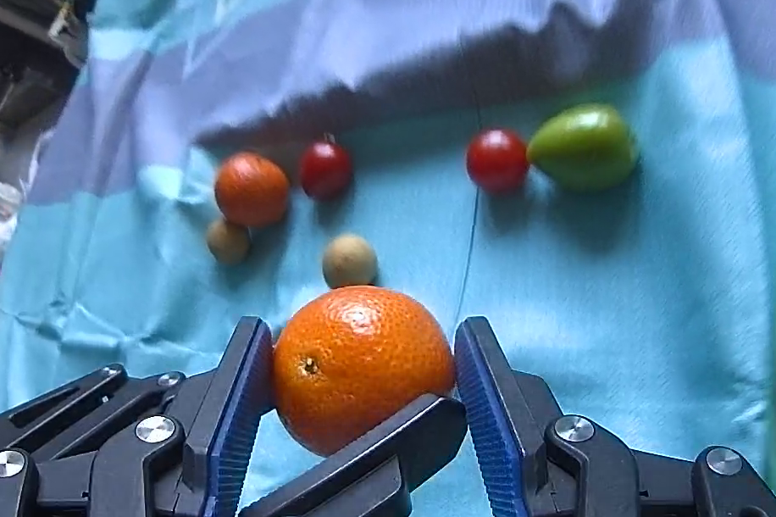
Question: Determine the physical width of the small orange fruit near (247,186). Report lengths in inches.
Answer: 1.6 in.

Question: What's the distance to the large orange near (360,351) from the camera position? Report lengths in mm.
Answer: 108 mm.

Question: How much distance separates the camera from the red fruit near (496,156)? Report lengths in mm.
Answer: 214 mm.

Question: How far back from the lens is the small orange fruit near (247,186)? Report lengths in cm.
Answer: 27.3 cm.

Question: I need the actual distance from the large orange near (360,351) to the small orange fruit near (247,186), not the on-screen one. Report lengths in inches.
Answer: 7.1 in.

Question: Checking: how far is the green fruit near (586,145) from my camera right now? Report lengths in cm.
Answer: 18.4 cm.

